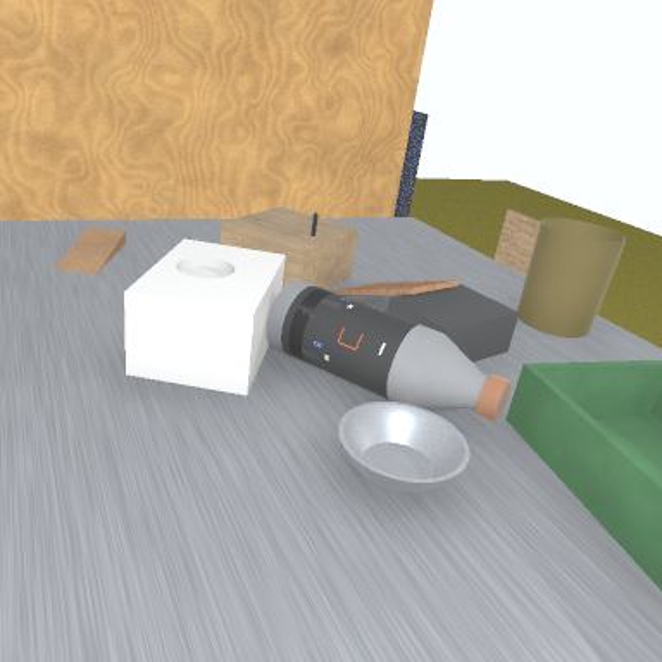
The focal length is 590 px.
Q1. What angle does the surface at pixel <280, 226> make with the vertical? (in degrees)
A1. 90

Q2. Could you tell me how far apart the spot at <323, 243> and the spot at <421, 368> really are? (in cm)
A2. 22

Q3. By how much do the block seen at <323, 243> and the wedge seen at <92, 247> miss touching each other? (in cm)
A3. 11

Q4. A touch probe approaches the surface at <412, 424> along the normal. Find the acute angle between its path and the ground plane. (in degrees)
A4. 37

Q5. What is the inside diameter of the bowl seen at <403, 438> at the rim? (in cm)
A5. 7

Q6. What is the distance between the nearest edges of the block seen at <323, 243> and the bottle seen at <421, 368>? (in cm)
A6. 7

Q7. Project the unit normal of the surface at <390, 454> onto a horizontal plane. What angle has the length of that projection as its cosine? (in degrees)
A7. 90

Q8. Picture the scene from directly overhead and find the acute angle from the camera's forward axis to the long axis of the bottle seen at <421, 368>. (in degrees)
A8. 61

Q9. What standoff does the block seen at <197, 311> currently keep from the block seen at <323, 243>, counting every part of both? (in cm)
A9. 5

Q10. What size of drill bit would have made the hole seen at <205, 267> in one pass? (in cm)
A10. 4

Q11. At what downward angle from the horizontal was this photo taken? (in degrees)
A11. 26

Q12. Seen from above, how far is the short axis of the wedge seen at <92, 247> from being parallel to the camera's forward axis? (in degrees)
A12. 89

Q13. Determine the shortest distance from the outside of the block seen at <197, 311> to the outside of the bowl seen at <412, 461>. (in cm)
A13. 8

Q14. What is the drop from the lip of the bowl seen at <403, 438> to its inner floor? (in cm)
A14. 2

